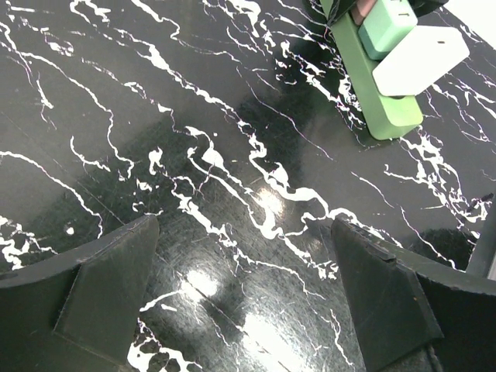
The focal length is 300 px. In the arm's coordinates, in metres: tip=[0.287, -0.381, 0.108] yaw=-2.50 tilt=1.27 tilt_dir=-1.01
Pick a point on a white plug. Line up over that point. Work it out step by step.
White plug: at (418, 58)
Where the gripper would land: (213, 258)
Offset right in the picture ≈ 0.144 m
Offset up in the picture ≈ 0.154 m
Picture right, in the arm's axes = (cos(yaw), sin(yaw)) = (cos(-2.50), sin(-2.50)) = (-0.801, -0.598)
Picture up, in the arm's axes = (-sin(yaw), cos(yaw)) = (0.598, -0.801)
Move = offset right × picture right + offset up × picture up = 0.144 × (-0.801, -0.598) + 0.154 × (0.598, -0.801) = (-0.023, -0.209) m
Goal = tip + move = (0.287, -0.381) + (-0.023, -0.209) = (0.264, -0.590) m
Length of the move = √((-0.023)² + (-0.209)²) = 0.210 m
Already lined up (within 0.02 m)? 0.210 ≥ 0.02, so no
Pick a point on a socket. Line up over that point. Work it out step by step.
Socket: at (364, 86)
Where the gripper would land: (213, 258)
Offset right in the picture ≈ 0.140 m
Offset up in the picture ≈ 0.176 m
Picture right, in the arm's axes = (cos(yaw), sin(yaw)) = (cos(-2.50), sin(-2.50)) = (-0.801, -0.598)
Picture up, in the arm's axes = (-sin(yaw), cos(yaw)) = (0.598, -0.801)
Move = offset right × picture right + offset up × picture up = 0.140 × (-0.801, -0.598) + 0.176 × (0.598, -0.801) = (-0.007, -0.225) m
Goal = tip + move = (0.287, -0.381) + (-0.007, -0.225) = (0.280, -0.606) m
Length of the move = √((-0.007)² + (-0.225)²) = 0.225 m
Already lined up (within 0.02 m)? 0.225 ≥ 0.02, so no
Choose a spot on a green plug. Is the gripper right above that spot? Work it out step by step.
Green plug: at (387, 23)
Where the gripper would land: (213, 258)
Offset right in the picture ≈ 0.136 m
Offset up in the picture ≈ 0.207 m
Picture right, in the arm's axes = (cos(yaw), sin(yaw)) = (cos(-2.50), sin(-2.50)) = (-0.801, -0.598)
Picture up, in the arm's axes = (-sin(yaw), cos(yaw)) = (0.598, -0.801)
Move = offset right × picture right + offset up × picture up = 0.136 × (-0.801, -0.598) + 0.207 × (0.598, -0.801) = (0.015, -0.247) m
Goal = tip + move = (0.287, -0.381) + (0.015, -0.247) = (0.302, -0.628) m
Length of the move = √(0.015² + (-0.247)²) = 0.247 m
Lined up (within 0.02 m)? 0.247 ≥ 0.02, so no
